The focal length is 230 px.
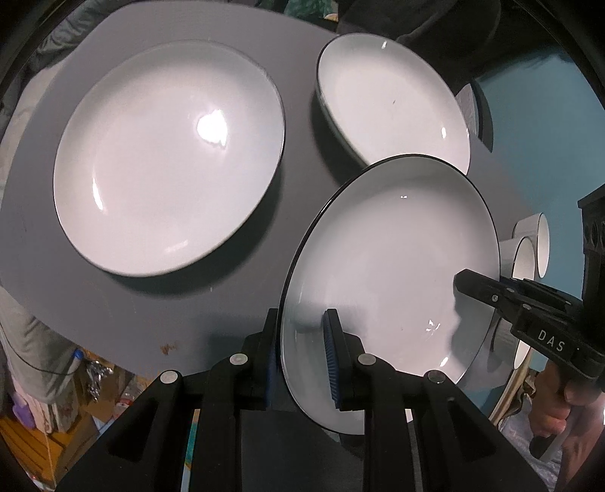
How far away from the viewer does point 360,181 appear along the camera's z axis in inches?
4.18

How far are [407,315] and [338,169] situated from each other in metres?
0.125

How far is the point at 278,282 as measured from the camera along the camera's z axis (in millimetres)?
174

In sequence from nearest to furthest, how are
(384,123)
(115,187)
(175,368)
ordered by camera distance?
1. (115,187)
2. (175,368)
3. (384,123)

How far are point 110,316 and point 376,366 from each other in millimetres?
191

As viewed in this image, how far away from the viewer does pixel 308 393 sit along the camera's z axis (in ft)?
0.362

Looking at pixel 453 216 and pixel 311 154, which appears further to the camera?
pixel 311 154

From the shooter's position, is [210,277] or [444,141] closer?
[210,277]

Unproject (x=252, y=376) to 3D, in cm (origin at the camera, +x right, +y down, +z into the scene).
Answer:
(-1.7, 4.2, 7.2)

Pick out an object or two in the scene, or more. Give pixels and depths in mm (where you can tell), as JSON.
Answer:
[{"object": "grey table", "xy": [113, 302], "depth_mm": 137}, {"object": "large white plate", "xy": [166, 159], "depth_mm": 140}, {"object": "wooden crate", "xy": [27, 443]}]

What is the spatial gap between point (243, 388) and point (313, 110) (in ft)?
0.652

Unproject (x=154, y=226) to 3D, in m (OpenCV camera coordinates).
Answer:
(-0.101, -0.021, 0.136)

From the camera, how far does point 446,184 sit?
12.2 cm

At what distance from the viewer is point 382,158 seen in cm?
17.6

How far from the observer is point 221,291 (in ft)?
0.532

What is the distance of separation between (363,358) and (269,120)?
0.146m

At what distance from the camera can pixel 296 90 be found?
0.164 meters

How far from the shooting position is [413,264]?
144 millimetres
